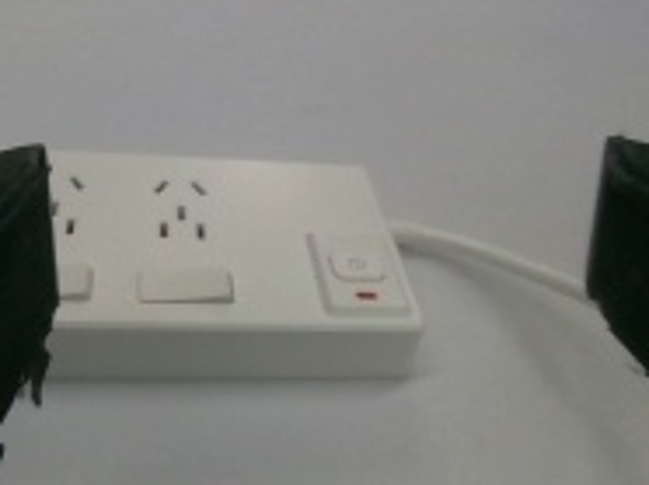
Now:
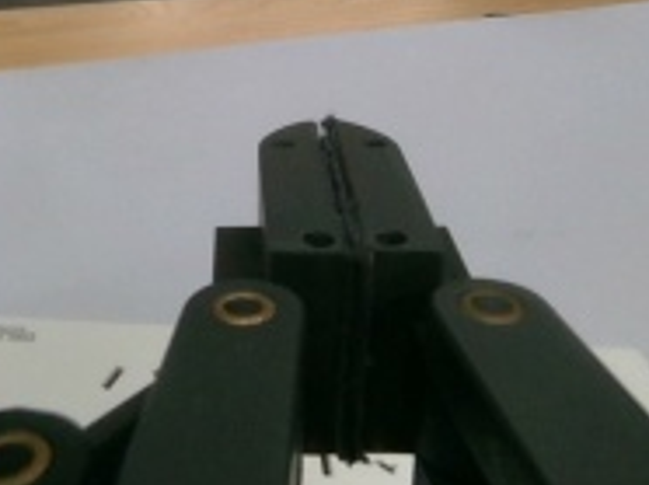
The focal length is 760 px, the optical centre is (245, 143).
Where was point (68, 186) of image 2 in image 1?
out of view
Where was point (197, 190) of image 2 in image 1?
[29, 77]
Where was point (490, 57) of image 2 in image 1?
out of view
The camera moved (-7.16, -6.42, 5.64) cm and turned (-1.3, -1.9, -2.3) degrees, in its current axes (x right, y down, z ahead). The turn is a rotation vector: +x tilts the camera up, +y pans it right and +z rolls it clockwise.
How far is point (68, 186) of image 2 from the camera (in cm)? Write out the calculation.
In image 1: out of view, so can't triangulate
Depth ≈ 30.7 cm
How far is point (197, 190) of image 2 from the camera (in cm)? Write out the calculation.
In image 1: (29, 77)
Lens distortion: small
With the camera's turn undone = (29, 77) rotated by (1.3, 1.9, 2.3) degrees = (59, 52)
Disparity in x = 59 - 197 = -138 px
Pixels from centre = 59 - 245 = -186 px
Depth = (focal length × move right - pixels from centre × move ahead) / disparity = (760 × (-7.16) - (-186) × 5.64) / (-138) = (-5441.6 - (-1049.04)) / (-138) = -4392.56 / (-138) = 31.8 cm
